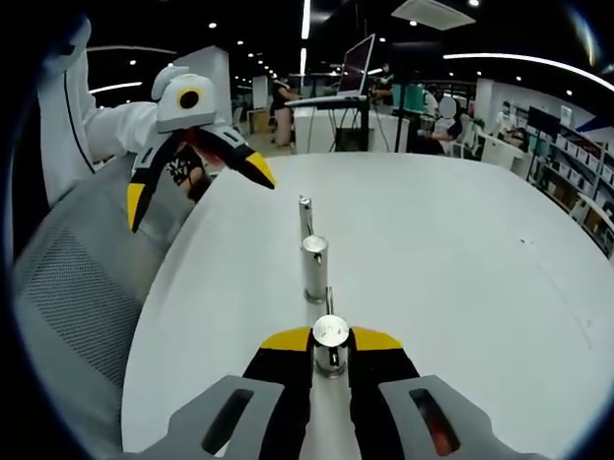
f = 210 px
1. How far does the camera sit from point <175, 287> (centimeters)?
20.8 cm
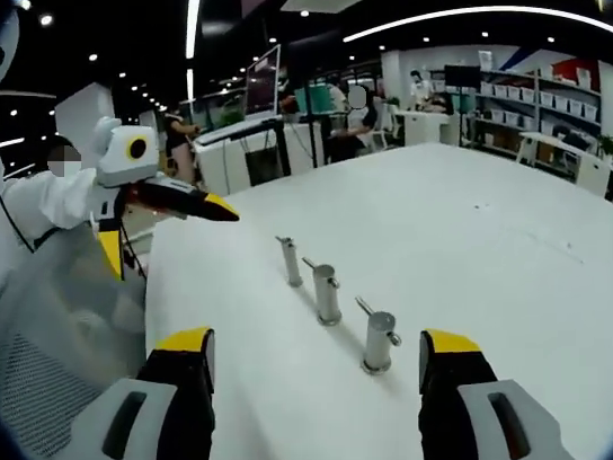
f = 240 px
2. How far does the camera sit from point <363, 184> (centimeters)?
56.8 cm
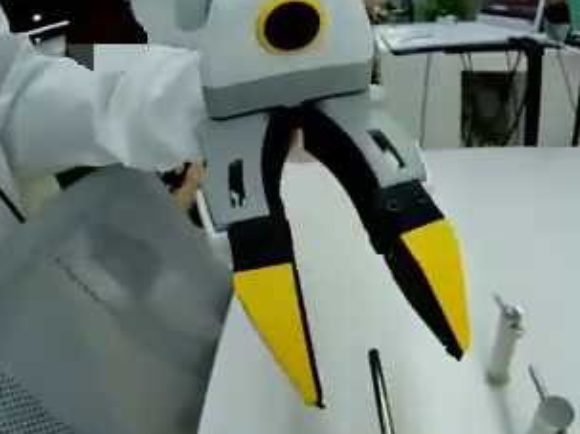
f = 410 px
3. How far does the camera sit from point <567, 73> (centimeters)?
155.2 cm
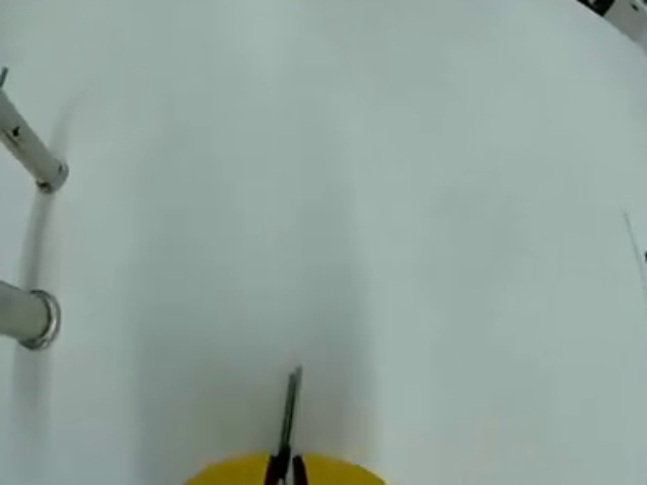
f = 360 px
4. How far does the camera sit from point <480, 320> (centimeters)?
14.3 cm
